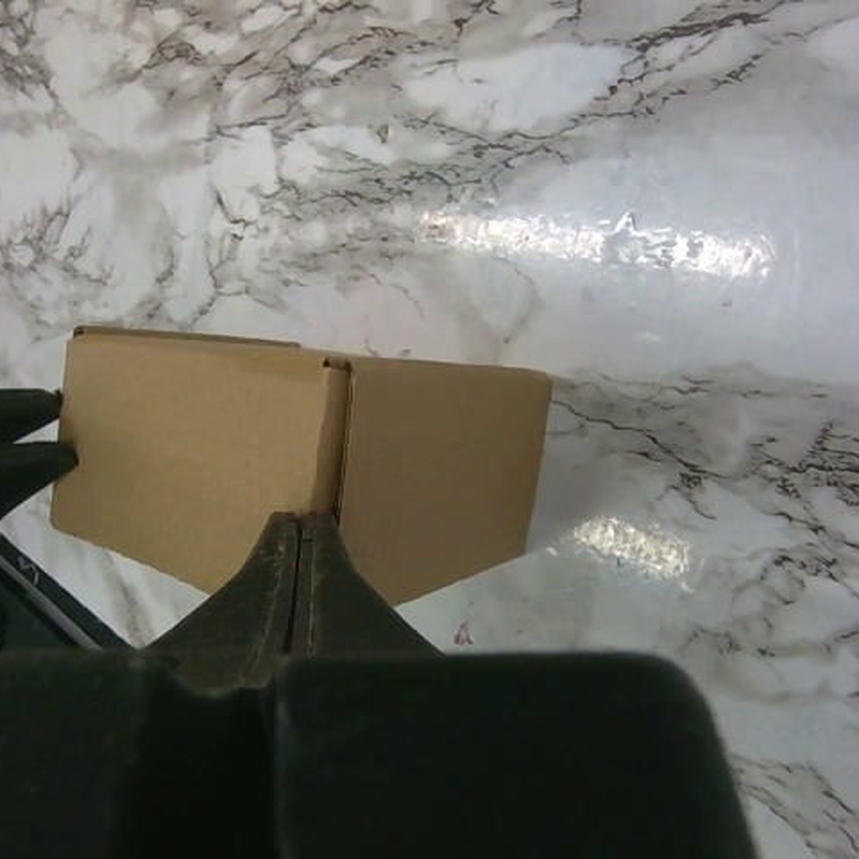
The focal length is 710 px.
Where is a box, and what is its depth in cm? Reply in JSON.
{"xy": [201, 437], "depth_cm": 17.1}
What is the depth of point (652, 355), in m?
0.201
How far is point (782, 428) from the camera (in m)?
0.181
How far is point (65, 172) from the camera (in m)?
0.398
